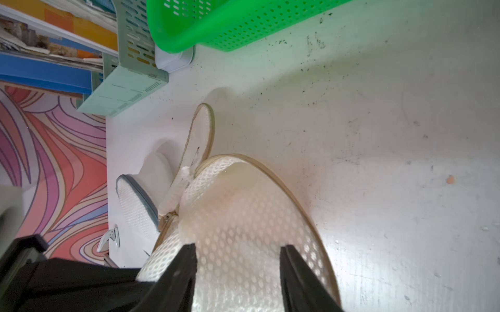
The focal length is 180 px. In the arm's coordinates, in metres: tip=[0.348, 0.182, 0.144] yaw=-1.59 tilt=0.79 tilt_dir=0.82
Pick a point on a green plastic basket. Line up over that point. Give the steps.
Green plastic basket: at (221, 24)
Going straight down, the gripper lands at: (312, 206)
Error right in the image ≈ -0.049 m
Error up in the image ≈ 0.160 m
Image right, in the arm's axes = (cos(yaw), sin(yaw)) = (cos(-1.59), sin(-1.59)) = (-0.019, -1.000)
Image up, in the arm's axes = (-sin(yaw), cos(yaw)) = (1.000, -0.019)
Move = error right · image right + error up · image up = -0.049 · (-0.019, -1.000) + 0.160 · (1.000, -0.019) = (0.161, 0.046) m
Goal = tip + move = (0.348, 0.182) + (0.161, 0.046) = (0.509, 0.228) m
Distance to move = √(0.161² + 0.046²) = 0.167 m
Lined up to begin with (within 0.02 m)? 0.167 ≥ 0.02, so no
